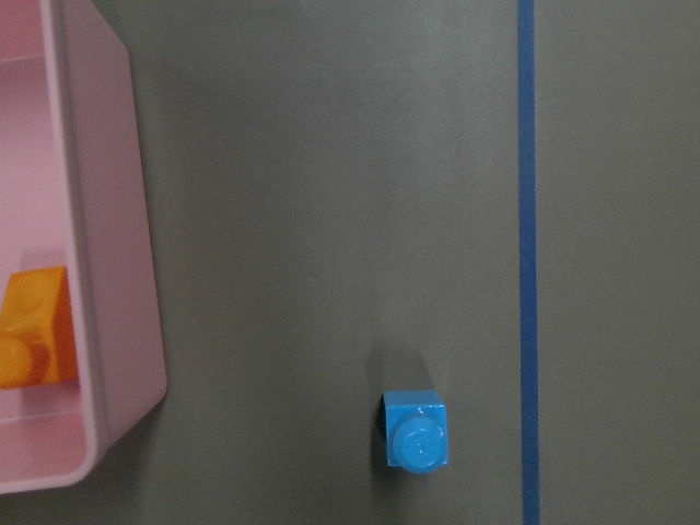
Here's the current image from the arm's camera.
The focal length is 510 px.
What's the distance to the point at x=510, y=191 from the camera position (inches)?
12.0 inches
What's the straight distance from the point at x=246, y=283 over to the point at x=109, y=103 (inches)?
4.8 inches
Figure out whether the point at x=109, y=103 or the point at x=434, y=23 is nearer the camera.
the point at x=109, y=103
